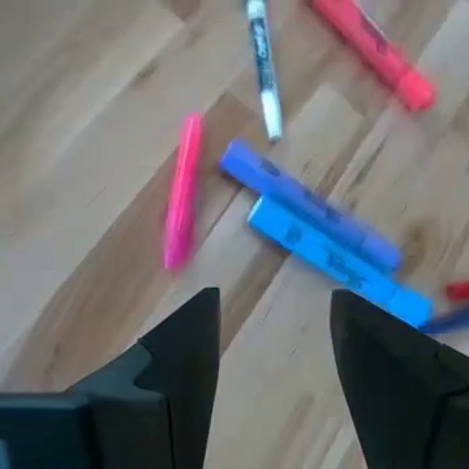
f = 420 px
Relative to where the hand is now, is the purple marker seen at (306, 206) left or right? Should be right.
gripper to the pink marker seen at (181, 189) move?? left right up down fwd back Should be 2 inches left, 0 inches up and 5 inches forward.
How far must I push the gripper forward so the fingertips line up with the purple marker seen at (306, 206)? It's 5 inches.
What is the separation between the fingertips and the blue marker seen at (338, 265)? I'd put it at 5 inches.
